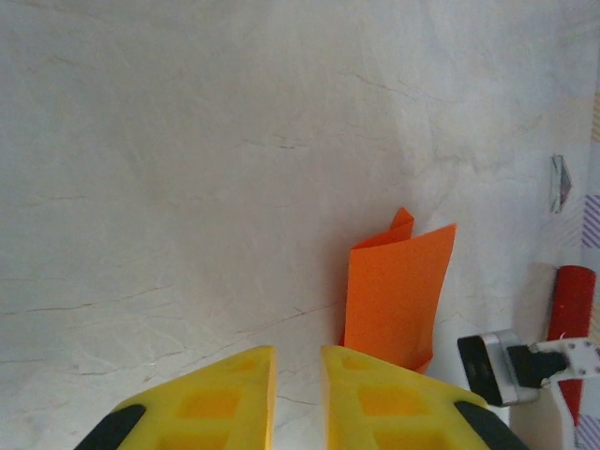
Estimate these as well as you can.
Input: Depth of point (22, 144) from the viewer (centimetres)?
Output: ~10.5 centimetres
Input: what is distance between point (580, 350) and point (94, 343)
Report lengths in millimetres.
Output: ~235 millimetres
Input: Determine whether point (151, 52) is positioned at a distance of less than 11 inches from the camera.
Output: Yes
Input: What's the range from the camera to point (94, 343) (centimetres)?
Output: ~12.0 centimetres
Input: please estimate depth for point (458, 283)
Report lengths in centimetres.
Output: ~29.1 centimetres
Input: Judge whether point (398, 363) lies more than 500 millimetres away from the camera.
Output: No
